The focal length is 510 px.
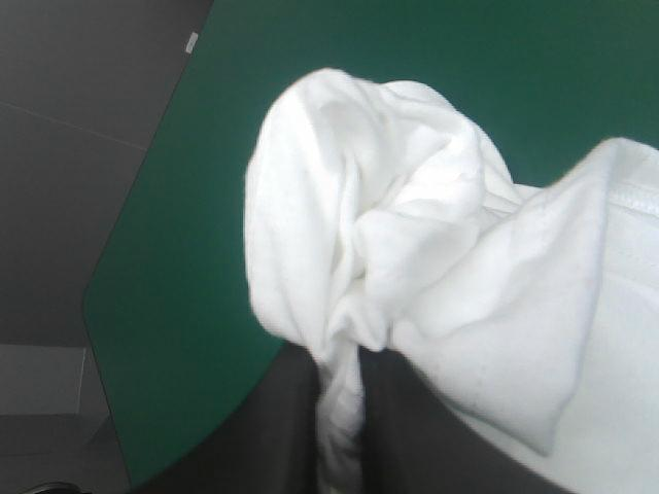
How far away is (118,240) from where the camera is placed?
24.47 inches

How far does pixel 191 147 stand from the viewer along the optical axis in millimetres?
539

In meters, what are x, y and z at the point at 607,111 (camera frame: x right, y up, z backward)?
(0.128, 0.051, -0.237)

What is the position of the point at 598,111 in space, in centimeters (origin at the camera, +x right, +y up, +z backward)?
(12.6, 5.2, -23.9)

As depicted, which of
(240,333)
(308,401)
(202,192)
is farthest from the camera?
(202,192)

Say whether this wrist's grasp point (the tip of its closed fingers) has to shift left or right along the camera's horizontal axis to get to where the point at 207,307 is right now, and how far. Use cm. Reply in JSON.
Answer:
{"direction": "left", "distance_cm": 10.7}

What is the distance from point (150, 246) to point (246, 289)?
19.5 centimetres

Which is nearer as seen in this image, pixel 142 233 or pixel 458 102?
pixel 458 102

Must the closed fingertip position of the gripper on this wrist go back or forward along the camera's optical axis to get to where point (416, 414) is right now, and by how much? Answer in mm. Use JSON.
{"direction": "back", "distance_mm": 44}

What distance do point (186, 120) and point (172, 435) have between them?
1.049ft

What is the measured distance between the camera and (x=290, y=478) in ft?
0.206

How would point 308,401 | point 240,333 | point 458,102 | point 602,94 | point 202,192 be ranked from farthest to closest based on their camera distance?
point 202,192, point 240,333, point 458,102, point 602,94, point 308,401

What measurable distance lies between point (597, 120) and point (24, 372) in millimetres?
2313

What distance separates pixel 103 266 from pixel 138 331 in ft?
0.495

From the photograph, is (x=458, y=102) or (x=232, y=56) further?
(x=232, y=56)

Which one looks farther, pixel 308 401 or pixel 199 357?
pixel 199 357

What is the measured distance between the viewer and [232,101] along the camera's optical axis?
498mm

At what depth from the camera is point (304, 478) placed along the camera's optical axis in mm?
62

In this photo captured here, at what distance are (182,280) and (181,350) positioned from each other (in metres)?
0.066

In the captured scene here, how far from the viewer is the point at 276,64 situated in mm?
454

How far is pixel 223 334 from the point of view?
416mm

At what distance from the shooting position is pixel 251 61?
0.489 metres

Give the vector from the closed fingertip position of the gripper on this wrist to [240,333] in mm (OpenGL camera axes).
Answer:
(-71, -55, -278)

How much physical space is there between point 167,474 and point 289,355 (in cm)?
3.8

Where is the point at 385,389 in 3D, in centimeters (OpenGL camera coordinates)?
(1.0, -2.8, -8.6)

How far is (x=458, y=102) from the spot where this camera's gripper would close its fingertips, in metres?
0.219

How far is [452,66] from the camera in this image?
31.1 centimetres
